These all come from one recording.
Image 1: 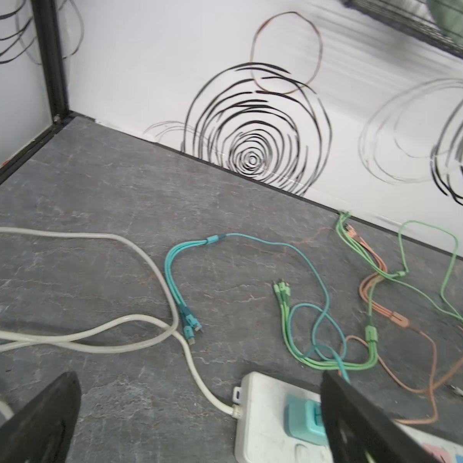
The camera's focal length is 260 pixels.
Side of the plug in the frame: right.
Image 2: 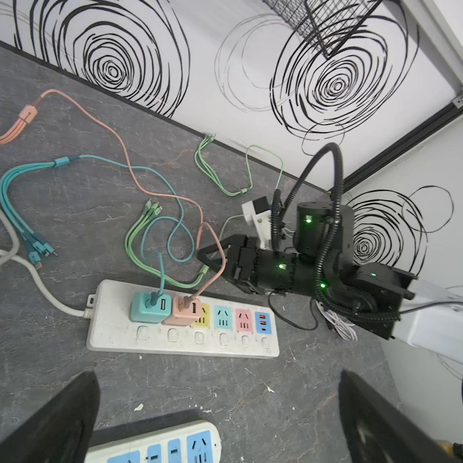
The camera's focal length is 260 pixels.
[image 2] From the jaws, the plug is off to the left as seen in the photo.
